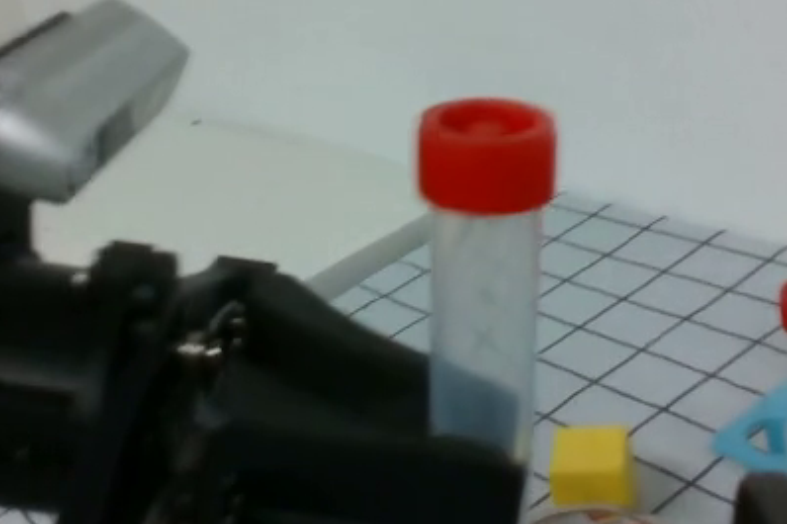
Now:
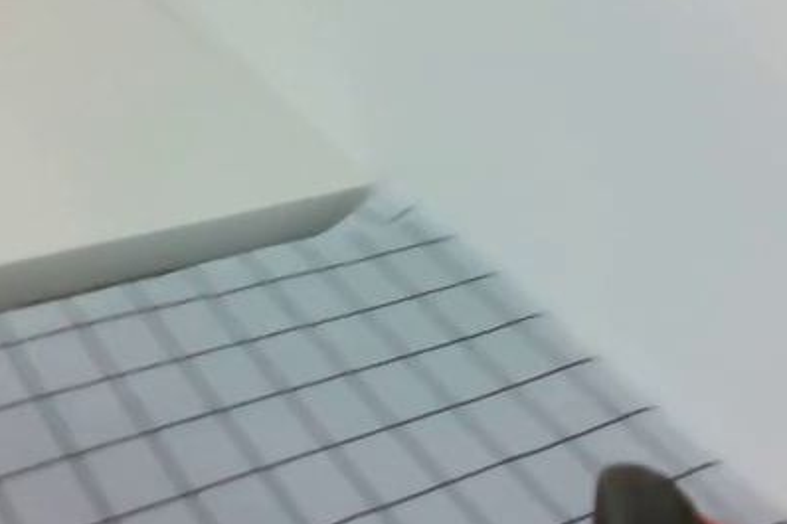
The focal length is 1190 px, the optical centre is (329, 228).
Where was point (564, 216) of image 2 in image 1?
[654, 115]
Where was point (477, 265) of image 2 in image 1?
[595, 202]
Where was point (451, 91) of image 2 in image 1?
[522, 62]
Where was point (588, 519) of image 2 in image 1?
[775, 332]
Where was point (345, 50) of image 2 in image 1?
[421, 74]
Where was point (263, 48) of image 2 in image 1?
[352, 108]
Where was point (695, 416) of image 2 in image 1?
out of view
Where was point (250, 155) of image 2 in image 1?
[373, 193]
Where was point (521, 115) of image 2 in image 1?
[586, 51]
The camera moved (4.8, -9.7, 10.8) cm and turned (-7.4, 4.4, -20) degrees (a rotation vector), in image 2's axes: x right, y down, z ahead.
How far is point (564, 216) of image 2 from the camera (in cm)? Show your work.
In image 1: (654, 115)
Lens distortion: small
Without the rotation = (654, 115) rotated by (7.4, -4.4, 20) degrees = (609, 67)
Shift in y = 67 − 216 = -149 px
Pixels from centre = 67 − 228 = -161 px
Depth = (focal length × move down − pixels from centre × move ahead) / shift = (1190 × (-9.7) − (-161) × 10.8) / (-149) = (-11543 − (-1738.8)) / (-149) = -9804.2 / (-149) = 65.8 cm
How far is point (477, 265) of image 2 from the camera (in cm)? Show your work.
In image 1: (595, 202)
Lens distortion: small
Without the rotation = (595, 202) rotated by (7.4, -4.4, 20) degrees = (523, 128)
Shift in y = 128 − 265 = -137 px
Pixels from centre = 128 − 228 = -100 px
Depth = (focal length × move down − pixels from centre × move ahead) / shift = (1190 × (-9.7) − (-100) × 10.8) / (-137) = (-11543 − (-1080)) / (-137) = -10463 / (-137) = 76.4 cm
